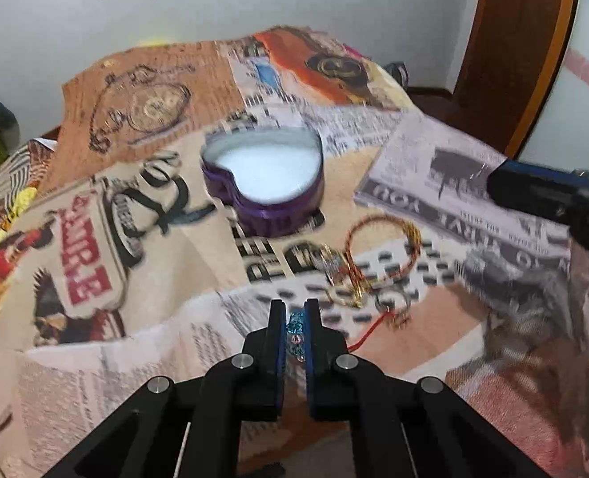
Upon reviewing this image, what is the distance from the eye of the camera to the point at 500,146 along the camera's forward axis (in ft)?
4.568

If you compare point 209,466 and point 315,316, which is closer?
point 209,466

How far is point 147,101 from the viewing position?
0.420 meters

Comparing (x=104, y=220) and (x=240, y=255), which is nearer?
(x=240, y=255)

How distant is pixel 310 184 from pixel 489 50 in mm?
2034

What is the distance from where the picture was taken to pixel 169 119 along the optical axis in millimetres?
412

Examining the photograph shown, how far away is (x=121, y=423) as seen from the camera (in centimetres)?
4.9

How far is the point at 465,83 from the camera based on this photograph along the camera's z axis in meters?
1.495

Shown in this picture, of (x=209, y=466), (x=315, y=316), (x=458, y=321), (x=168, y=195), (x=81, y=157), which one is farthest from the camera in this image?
(x=81, y=157)

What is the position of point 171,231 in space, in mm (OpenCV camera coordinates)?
(-90, -5, 186)

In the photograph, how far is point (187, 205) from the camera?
0.203m

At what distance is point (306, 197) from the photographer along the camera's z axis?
0.184 m

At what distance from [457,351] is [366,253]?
89 millimetres

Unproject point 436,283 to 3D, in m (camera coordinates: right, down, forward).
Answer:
(0.095, 0.030, 0.164)

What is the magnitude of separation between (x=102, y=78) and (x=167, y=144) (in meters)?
0.271

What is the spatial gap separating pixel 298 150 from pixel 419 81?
2011 mm

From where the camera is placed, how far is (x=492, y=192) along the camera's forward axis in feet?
0.314
